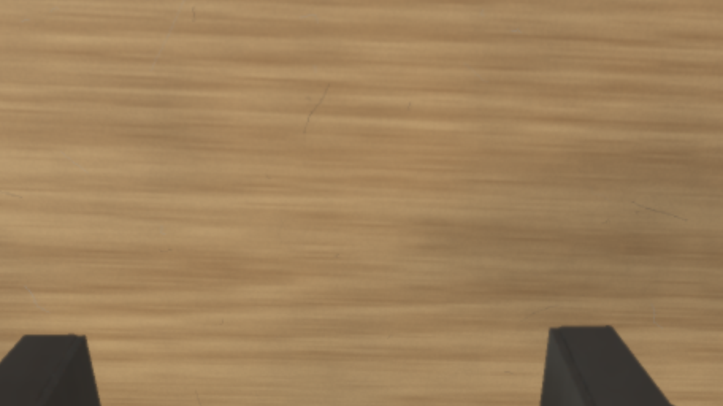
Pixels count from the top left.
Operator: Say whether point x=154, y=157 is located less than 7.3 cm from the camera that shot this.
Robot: No
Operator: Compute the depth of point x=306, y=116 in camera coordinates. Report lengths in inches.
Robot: About 6.5 in from the camera.
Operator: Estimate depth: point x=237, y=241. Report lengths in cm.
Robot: I'd say 17.8 cm.
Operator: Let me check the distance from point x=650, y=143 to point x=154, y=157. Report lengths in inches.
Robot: 4.8 in
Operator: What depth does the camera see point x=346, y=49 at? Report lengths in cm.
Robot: 15.8 cm from the camera.
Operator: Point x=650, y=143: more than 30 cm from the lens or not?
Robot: No
